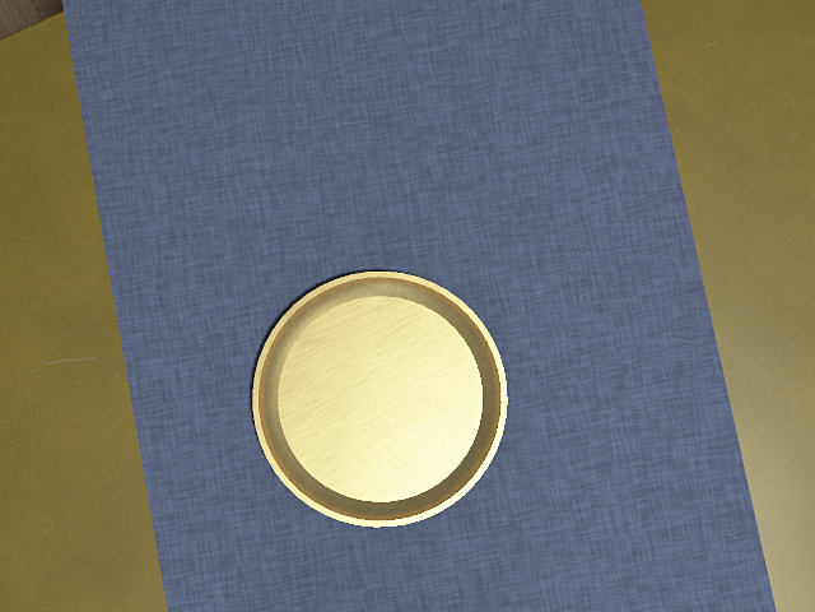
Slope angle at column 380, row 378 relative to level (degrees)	0°
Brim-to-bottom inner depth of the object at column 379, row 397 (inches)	0.4 in
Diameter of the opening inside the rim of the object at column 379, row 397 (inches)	6.0 in
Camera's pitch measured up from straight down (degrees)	6°
